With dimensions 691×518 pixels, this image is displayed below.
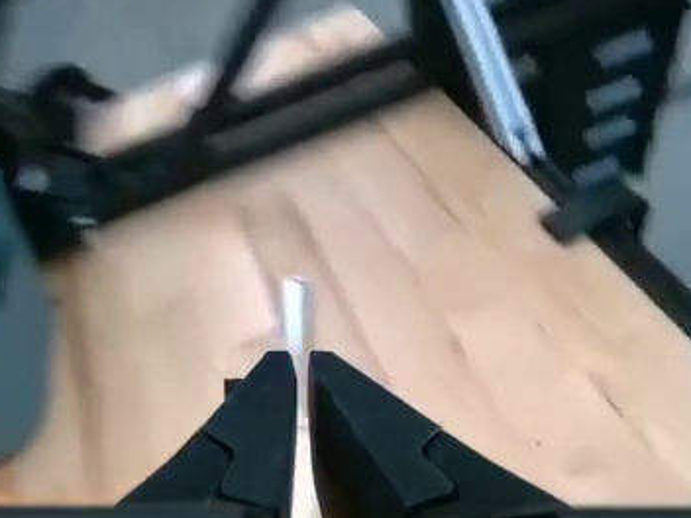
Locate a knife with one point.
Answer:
(295, 309)

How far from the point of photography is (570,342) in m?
0.353

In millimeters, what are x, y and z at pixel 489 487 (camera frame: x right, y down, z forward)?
(14, 22, 64)

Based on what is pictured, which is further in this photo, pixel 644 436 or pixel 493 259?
pixel 493 259

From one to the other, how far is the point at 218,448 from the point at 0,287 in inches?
12.70

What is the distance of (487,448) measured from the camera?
322mm

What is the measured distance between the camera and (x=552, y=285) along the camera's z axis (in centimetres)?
37.7

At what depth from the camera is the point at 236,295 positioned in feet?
1.325

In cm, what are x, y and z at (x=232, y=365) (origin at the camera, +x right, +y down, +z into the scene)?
(-6.7, 6.3, 37.0)

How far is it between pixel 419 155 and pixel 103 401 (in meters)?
0.269

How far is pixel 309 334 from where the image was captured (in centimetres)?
36.9

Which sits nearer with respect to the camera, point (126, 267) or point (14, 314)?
point (14, 314)

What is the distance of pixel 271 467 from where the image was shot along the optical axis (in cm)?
6.5

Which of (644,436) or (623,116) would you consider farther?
(623,116)

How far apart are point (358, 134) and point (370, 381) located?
0.406 meters

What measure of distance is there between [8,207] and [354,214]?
0.235 metres

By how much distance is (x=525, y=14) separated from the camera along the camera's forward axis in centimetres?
51.2

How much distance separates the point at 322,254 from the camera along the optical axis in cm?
41.6
